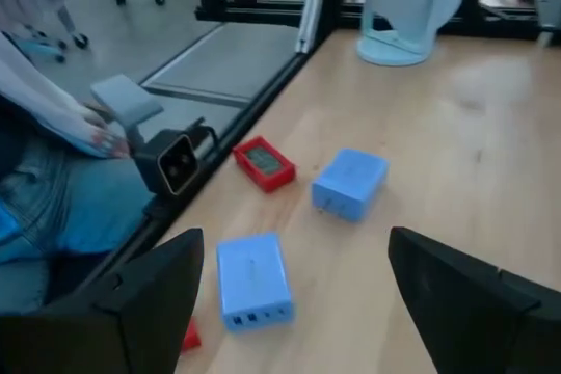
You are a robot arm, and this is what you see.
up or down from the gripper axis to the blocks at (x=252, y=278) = down
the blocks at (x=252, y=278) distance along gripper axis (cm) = 8.9
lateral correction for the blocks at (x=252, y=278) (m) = left by 0.021
